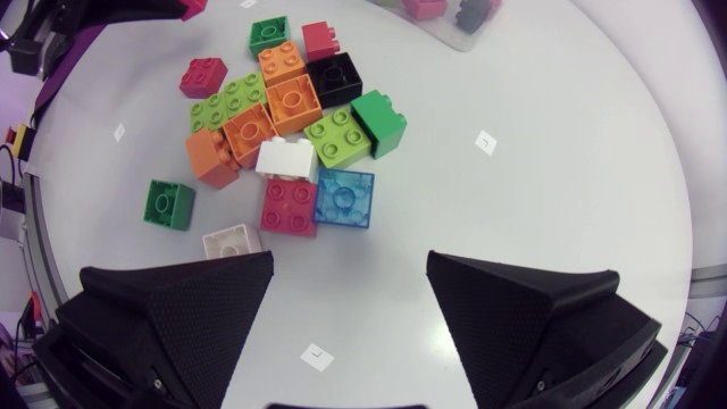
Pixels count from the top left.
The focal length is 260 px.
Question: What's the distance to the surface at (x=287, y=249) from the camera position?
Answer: 16.0 cm

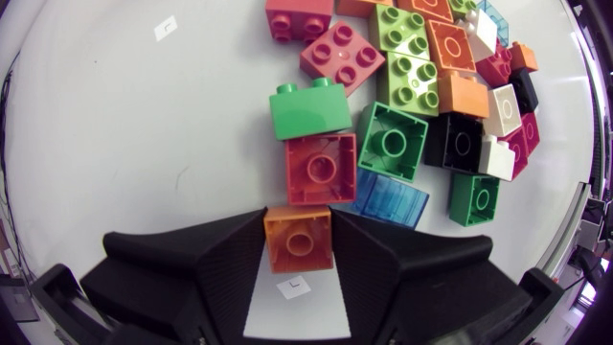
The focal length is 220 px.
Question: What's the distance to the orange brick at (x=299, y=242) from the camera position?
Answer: 9.7 cm

